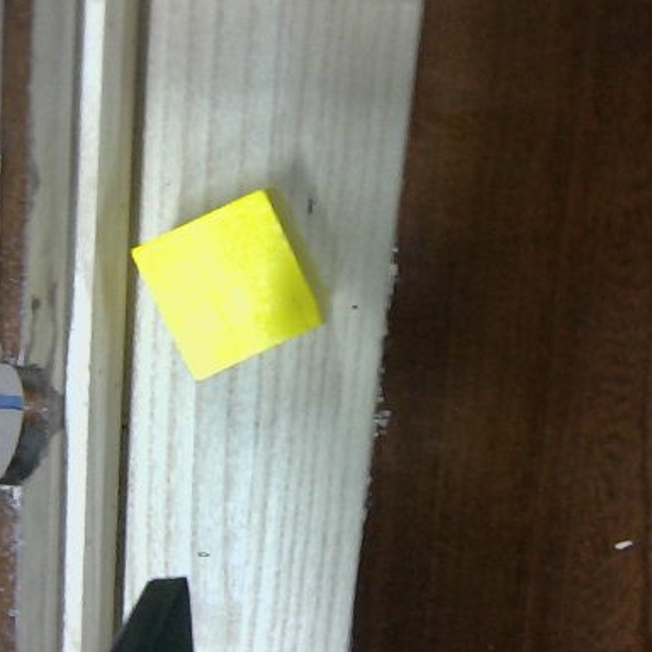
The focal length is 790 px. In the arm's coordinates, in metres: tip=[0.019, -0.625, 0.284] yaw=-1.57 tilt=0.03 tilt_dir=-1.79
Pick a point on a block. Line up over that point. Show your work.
Block: at (230, 287)
Going straight down, the gripper lands at: (399, 469)
Offset right in the picture ≈ -0.058 m
Offset up in the picture ≈ 0.050 m
Picture right, in the arm's axes = (cos(yaw), sin(yaw)) = (cos(-1.57), sin(-1.57)) = (0.001, -1.000)
Picture up, in the arm's axes = (-sin(yaw), cos(yaw)) = (1.000, 0.001)
Move = offset right * picture right + offset up * picture up = -0.058 * (0.001, -1.000) + 0.050 * (1.000, 0.001) = (0.050, 0.058) m
Target = tip + move = (0.019, -0.625) + (0.050, 0.058) = (0.069, -0.567) m
Distance to move = sqrt(0.050^2 + 0.058^2) = 0.077 m
Already lined up (within 0.02 m)? 0.077 >= 0.02, so no
